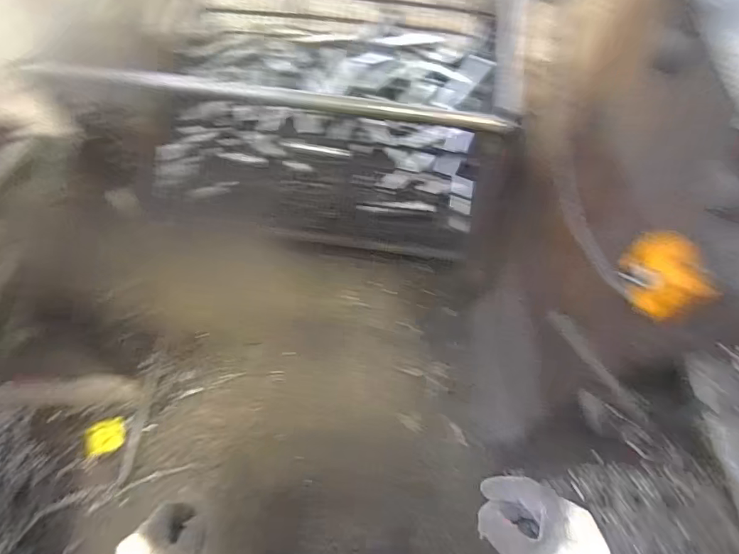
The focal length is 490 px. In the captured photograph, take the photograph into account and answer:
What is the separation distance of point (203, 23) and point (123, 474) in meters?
1.376

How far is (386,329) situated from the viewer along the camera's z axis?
1.543 metres

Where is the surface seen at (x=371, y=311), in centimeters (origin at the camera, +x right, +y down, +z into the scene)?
(0.8, 10.9, 155.5)

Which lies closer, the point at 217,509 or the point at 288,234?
the point at 217,509

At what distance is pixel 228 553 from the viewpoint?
125.9 centimetres

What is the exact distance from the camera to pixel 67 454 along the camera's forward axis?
1.323 meters

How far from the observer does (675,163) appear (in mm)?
628

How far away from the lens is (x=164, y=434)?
1368 mm

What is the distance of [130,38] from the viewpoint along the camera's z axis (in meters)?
1.362

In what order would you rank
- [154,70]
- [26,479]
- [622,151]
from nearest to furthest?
[622,151] → [26,479] → [154,70]

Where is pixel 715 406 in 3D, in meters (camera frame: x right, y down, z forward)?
(0.470, 0.176, 0.666)

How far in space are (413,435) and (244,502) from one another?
1.609 feet

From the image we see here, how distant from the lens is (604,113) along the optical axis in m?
0.813

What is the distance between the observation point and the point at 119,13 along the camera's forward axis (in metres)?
1.313

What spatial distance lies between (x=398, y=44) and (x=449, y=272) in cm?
76.6

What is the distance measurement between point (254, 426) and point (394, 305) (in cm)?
54.7

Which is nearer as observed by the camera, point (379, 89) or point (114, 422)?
point (114, 422)

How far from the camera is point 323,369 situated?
1430mm

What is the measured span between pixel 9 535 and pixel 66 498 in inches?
5.17

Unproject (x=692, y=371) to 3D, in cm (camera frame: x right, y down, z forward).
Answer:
(45.4, 13.3, 68.8)

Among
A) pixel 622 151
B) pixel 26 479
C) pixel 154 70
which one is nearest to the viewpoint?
pixel 622 151

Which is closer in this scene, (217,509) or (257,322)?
(217,509)

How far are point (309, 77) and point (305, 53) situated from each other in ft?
0.443
